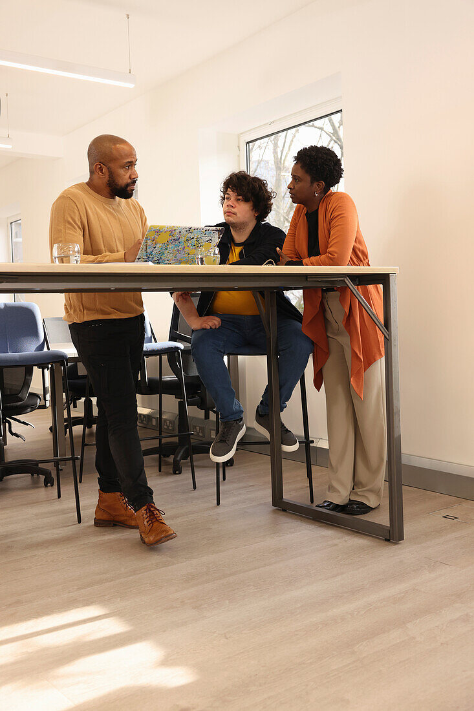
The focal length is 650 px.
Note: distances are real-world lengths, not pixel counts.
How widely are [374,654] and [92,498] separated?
1.94 meters

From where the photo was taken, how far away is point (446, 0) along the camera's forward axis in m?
3.00

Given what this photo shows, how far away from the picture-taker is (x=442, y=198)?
307 cm

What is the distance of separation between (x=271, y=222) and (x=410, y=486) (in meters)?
2.26

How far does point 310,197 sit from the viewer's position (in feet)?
9.04

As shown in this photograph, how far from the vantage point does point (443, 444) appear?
10.3 feet

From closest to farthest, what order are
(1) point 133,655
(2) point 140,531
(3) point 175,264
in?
(1) point 133,655, (3) point 175,264, (2) point 140,531

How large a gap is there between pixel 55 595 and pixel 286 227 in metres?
3.15

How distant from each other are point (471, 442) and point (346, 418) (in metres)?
0.70

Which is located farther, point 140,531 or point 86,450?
point 86,450

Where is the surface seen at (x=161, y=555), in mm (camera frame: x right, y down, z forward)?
(-271, 724, 2365)

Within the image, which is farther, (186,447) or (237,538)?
(186,447)

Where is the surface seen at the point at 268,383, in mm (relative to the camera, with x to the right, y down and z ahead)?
(133, 119, 2756)

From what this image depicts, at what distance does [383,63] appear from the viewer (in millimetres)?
3355

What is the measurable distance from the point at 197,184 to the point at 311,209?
7.44 ft

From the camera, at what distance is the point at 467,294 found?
9.81ft

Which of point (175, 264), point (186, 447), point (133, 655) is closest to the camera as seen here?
point (133, 655)

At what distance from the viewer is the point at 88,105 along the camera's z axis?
230 inches

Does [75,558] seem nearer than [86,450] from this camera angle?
Yes

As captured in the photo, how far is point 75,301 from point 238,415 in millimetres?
792

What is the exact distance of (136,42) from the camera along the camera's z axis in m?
4.44

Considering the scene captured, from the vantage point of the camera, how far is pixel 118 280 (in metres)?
1.90

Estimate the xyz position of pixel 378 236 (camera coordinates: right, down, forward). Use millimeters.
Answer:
(740, -620, 3418)
